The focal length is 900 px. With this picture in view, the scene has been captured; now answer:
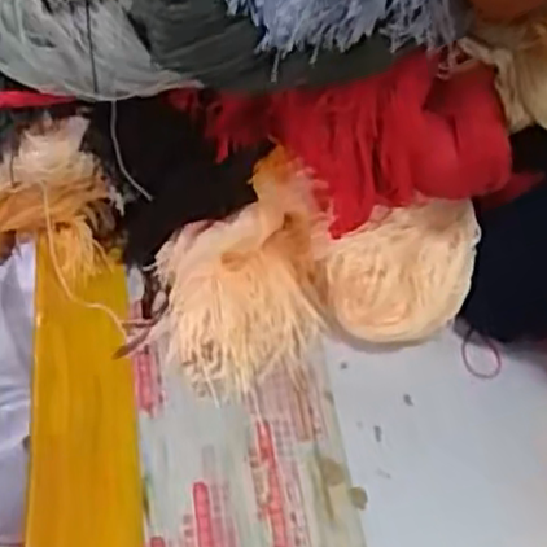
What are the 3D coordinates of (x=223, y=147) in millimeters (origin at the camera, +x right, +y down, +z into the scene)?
(-32, -82, 574)

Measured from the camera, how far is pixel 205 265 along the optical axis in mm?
595

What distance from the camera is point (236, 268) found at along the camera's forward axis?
25.04 inches

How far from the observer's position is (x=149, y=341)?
593mm

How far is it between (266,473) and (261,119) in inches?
8.47

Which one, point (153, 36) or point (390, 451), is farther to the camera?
point (390, 451)

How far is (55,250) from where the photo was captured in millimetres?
631

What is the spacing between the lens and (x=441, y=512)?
0.562 m

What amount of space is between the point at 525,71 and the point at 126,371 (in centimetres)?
31.3

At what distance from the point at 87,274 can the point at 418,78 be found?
257 millimetres

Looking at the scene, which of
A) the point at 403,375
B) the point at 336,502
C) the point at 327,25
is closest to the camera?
the point at 327,25

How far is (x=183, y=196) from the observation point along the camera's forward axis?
2.083 feet

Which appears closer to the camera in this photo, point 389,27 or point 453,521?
point 389,27

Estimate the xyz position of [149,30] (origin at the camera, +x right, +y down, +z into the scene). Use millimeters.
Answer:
(-71, -139, 500)

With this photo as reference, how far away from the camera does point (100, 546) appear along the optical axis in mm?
513

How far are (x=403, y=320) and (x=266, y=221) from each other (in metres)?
0.110

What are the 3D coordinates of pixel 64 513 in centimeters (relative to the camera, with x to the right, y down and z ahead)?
(-12.0, 13.5, 52.2)

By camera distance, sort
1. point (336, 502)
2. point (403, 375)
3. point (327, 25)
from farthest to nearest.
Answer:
point (403, 375) → point (336, 502) → point (327, 25)

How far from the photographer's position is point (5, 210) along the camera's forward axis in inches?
24.30

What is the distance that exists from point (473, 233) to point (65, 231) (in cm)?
28.3

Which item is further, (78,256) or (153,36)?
(78,256)

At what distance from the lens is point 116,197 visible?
616 millimetres

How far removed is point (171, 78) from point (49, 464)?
237 millimetres
